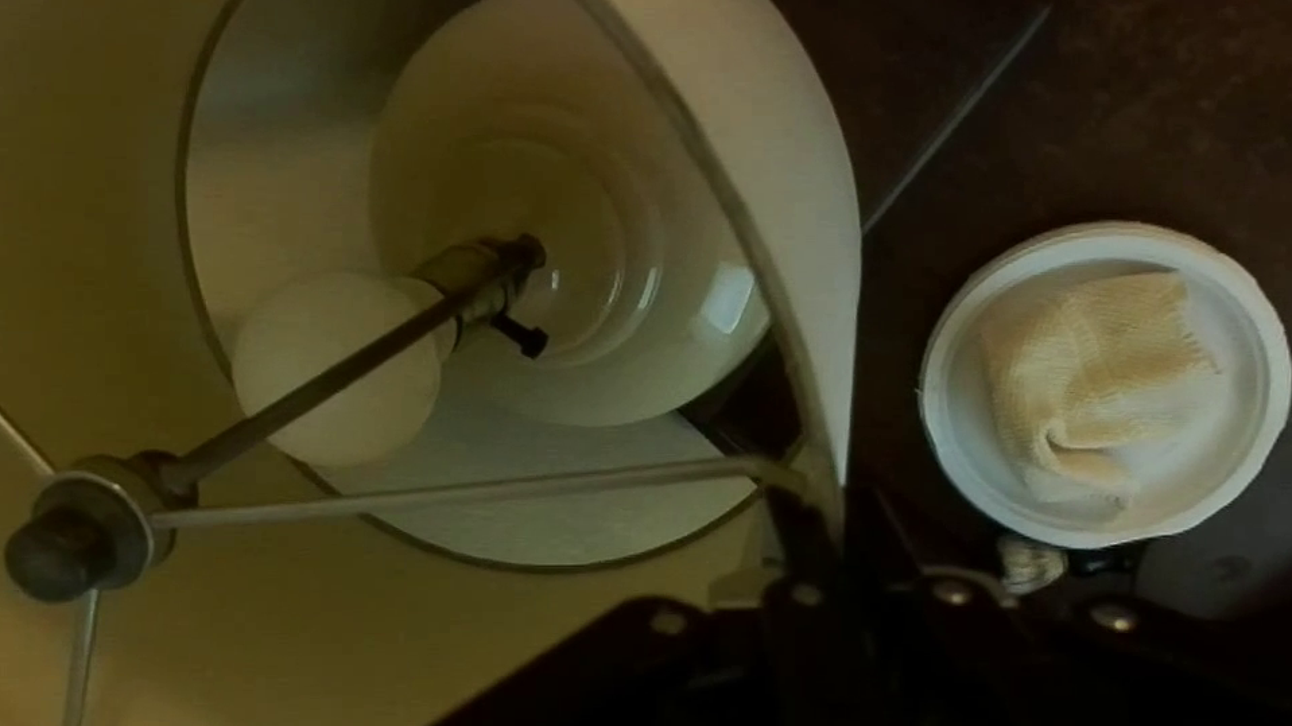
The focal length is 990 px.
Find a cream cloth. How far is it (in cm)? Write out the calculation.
Position in the image: (1102, 369)
Opposite edges: (997, 428), (1211, 357)
Apparent size = √((1211 − 997)² + (428 − 357)²) = 225 px
Actual size ≈ 15.9 cm
Distance from the camera = focal length × actual size ÷ apparent size = 990 × 15.9 ÷ 225 = 70.0 cm
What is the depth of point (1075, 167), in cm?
71.7
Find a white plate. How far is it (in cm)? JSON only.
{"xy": [1198, 466], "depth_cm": 75.6}
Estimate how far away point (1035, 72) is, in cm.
69.8
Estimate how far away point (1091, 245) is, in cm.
71.3
